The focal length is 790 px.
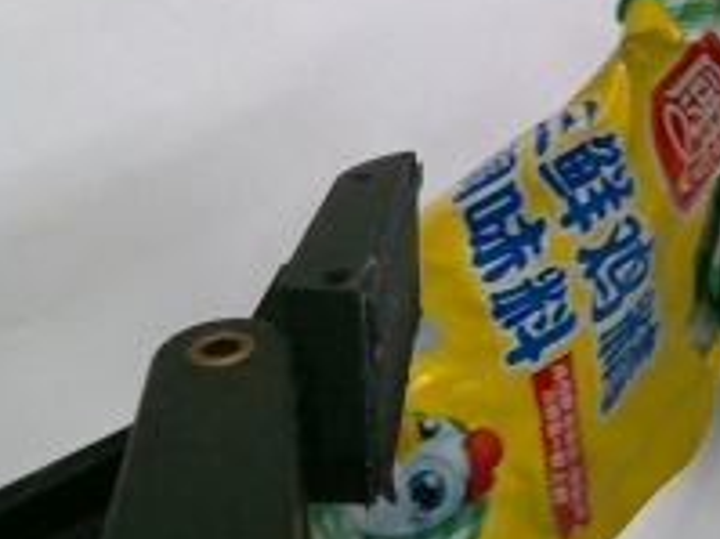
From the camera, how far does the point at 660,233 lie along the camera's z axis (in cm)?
15.8

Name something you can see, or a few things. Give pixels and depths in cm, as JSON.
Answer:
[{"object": "pouch", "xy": [580, 298], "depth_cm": 17.2}]

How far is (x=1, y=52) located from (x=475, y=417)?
9.39 inches

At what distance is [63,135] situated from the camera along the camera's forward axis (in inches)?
12.05

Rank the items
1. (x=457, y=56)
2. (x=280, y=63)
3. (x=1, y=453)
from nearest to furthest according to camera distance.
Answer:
(x=1, y=453)
(x=280, y=63)
(x=457, y=56)

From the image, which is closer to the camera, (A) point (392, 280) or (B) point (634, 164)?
(A) point (392, 280)

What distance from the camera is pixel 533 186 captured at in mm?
184

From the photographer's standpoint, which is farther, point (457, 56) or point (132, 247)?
point (457, 56)

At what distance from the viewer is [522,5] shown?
0.44m

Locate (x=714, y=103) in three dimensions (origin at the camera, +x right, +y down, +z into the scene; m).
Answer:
(0.074, -0.035, 0.153)

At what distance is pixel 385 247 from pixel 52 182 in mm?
235

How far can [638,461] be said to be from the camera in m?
0.17

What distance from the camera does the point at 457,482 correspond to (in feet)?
0.59

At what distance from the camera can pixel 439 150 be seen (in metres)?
0.36

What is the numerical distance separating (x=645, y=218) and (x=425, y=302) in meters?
0.06

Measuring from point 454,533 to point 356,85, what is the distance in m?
0.24

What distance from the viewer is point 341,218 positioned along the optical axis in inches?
3.62

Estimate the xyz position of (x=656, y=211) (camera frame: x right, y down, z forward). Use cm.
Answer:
(6.3, -1.2, 15.9)
